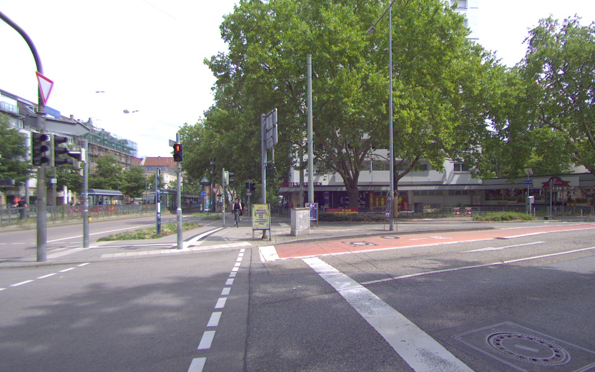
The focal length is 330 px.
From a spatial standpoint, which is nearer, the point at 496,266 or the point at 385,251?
the point at 496,266

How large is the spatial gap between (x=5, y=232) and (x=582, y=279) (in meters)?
23.6

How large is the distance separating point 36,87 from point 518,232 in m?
17.4

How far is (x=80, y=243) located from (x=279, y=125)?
639 inches

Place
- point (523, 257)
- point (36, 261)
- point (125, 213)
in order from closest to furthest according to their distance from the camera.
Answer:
point (523, 257), point (36, 261), point (125, 213)

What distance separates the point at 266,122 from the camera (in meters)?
12.3

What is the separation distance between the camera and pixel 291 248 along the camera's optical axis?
10.1m

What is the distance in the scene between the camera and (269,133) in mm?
11800

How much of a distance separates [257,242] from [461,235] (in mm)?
8339

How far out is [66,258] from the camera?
9129 millimetres

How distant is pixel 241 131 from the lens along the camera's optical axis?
27202 mm

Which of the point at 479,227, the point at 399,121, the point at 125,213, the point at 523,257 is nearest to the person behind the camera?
the point at 523,257

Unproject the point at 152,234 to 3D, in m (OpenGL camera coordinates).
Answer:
(-6.11, -1.98, -14.08)

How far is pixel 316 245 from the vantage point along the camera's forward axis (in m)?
10.6

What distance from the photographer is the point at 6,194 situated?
179 ft

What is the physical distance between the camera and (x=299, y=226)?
1259 cm

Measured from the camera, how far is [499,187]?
4406 cm

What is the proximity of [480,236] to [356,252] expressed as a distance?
6583mm

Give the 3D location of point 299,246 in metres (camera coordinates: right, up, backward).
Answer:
(0.07, -1.85, -10.40)

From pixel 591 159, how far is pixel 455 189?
61.5 feet

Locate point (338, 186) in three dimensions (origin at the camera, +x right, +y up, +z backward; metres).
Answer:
(5.18, -0.02, -41.72)

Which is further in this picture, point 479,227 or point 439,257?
point 479,227

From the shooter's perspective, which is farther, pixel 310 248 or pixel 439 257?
pixel 310 248
